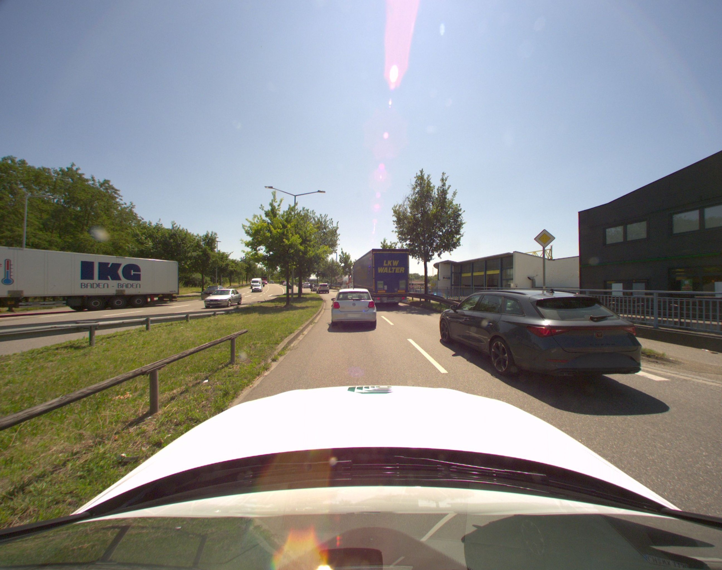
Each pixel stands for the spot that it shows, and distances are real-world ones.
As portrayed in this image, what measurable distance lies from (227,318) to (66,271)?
1495 centimetres

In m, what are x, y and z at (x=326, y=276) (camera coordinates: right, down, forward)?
(-11.45, -1.89, 77.02)

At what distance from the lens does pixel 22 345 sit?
756 cm

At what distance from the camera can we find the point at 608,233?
57.8 ft

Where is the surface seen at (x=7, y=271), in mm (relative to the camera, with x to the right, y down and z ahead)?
(-20736, -701, 15635)

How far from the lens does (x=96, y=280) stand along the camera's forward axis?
63.4 ft

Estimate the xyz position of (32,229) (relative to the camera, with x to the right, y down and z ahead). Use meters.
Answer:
(-31.47, -5.06, 25.46)

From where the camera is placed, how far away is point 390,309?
17348 mm

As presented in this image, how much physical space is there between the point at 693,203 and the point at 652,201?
1.81m

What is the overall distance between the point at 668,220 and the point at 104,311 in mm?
35210

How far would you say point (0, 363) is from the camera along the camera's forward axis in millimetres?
5173

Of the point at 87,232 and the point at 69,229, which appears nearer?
the point at 69,229

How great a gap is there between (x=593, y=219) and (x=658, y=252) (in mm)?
4423

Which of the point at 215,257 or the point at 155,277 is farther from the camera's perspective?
the point at 215,257

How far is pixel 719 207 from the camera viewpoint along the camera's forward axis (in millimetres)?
12761

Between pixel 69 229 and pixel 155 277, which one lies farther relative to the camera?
pixel 69 229

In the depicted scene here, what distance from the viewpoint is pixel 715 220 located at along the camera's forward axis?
42.3 ft

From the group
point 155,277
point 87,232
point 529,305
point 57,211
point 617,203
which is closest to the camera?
point 529,305

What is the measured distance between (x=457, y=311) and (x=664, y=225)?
1668 cm

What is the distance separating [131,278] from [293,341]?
71.1 ft

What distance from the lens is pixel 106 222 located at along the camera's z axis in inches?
1228

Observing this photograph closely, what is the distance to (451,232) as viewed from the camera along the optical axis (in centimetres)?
1888

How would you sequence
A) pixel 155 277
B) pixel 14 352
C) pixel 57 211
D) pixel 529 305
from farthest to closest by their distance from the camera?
pixel 57 211, pixel 155 277, pixel 14 352, pixel 529 305
